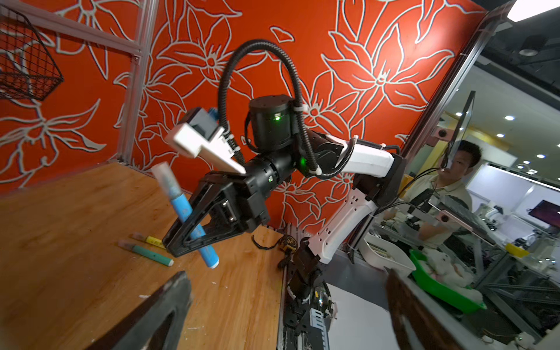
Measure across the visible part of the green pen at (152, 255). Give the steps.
Real size ≈ 14.5 cm
Edge pixels: (118, 241), (173, 264)
Size in pixels = √((173 - 118)² + (264 - 241)²) = 60 px
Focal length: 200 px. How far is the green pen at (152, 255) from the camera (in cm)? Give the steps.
Distance = focal length · real size / size in pixels = 200 · 14.5 / 60 = 48.3 cm
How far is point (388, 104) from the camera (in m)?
0.706
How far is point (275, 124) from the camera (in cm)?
26.1
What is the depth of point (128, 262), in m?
0.451
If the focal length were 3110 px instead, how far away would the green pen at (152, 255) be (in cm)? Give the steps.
Distance = focal length · real size / size in pixels = 3110 · 14.5 / 60 = 751.6 cm
